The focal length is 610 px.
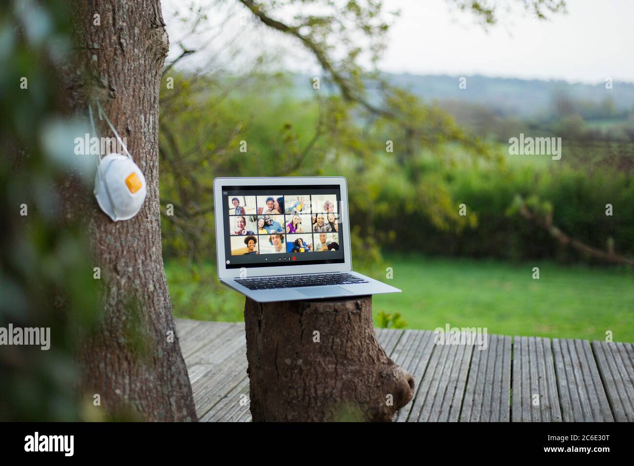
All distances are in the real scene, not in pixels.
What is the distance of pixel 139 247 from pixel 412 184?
6506 millimetres

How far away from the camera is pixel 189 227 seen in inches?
181

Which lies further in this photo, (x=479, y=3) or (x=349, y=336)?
(x=479, y=3)

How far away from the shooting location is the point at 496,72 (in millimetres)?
8438

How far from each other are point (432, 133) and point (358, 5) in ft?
4.36

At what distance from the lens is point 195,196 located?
4.92 m

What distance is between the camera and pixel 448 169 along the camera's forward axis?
802 centimetres

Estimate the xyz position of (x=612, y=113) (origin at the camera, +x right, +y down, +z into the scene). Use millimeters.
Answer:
(3551, -1434, 7336)

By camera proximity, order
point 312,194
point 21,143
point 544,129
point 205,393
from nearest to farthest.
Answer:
point 21,143 → point 312,194 → point 205,393 → point 544,129

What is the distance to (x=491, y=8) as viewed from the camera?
371 centimetres

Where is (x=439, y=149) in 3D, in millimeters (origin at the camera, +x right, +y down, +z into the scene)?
(1033, -703, 5156)

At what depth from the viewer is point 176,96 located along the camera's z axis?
4.23 metres

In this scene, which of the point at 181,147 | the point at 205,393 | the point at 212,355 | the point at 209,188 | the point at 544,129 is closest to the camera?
the point at 205,393

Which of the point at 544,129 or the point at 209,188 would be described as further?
the point at 544,129

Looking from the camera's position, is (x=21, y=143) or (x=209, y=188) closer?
(x=21, y=143)

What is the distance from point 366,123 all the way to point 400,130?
31 cm

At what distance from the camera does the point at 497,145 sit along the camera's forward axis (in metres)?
5.04

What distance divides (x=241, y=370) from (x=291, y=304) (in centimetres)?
138

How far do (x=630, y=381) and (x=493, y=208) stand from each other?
5.15 meters

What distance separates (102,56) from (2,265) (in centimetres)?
150

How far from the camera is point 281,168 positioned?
475 centimetres

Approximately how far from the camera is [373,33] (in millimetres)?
4539

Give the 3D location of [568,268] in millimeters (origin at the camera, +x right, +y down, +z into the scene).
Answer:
(3262, 465, 7914)
